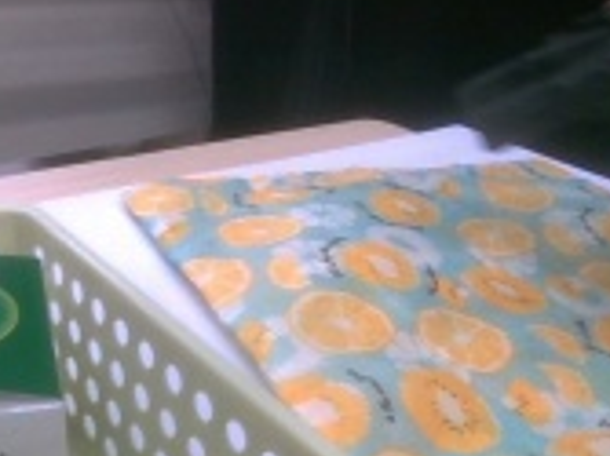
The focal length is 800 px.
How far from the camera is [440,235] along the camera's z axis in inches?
19.82

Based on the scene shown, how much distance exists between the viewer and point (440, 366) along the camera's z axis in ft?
1.237

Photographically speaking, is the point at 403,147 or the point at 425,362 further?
the point at 403,147

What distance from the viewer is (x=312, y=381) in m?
0.344

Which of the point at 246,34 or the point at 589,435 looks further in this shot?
the point at 246,34

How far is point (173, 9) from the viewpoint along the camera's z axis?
1.816 meters

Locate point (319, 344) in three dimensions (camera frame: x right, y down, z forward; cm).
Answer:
(0.6, 5.5, 37.4)

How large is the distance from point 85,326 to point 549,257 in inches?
12.75

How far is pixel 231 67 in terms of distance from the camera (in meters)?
1.646

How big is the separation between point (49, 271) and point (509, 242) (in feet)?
1.039

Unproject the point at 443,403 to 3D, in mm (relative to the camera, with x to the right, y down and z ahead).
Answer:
(60, 77, 352)

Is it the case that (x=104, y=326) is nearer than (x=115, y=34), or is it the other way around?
(x=104, y=326)

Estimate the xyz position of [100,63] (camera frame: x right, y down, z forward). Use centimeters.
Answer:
(-45.4, -36.1, 173.6)

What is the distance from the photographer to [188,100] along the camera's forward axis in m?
1.942

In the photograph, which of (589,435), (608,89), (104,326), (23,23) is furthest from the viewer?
(23,23)

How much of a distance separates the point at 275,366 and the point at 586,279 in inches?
8.67

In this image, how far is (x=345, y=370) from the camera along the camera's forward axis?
1.178 ft

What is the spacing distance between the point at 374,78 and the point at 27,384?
4.699 feet

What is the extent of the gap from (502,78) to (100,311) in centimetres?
28.7

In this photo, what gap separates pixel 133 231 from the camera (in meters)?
0.465

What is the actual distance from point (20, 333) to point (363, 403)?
0.168 m

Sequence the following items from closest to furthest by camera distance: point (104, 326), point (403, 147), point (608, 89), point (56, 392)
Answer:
point (56, 392) < point (104, 326) < point (608, 89) < point (403, 147)

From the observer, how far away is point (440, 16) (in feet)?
4.682
